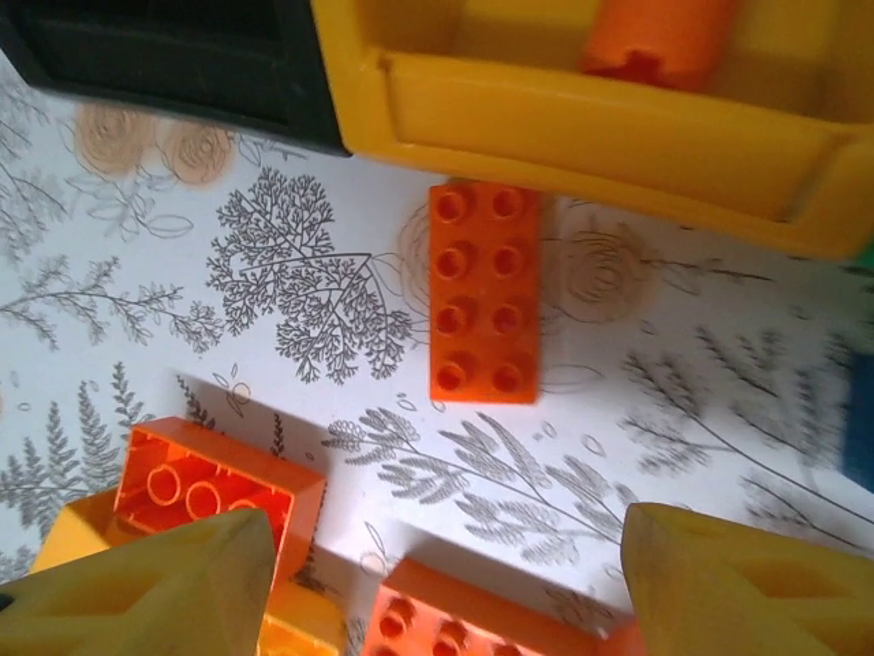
Prompt: If a printed copy of the photo were rotated by 180 degrees once, where would the yellow-orange bin at (586, 137) be, right or left?
Response: left

Prompt: Which half of the picture would contain the part of the yellow-orange bin at (586, 137), left or right, after a flip that keeps the left and right edges where they are?
Response: right

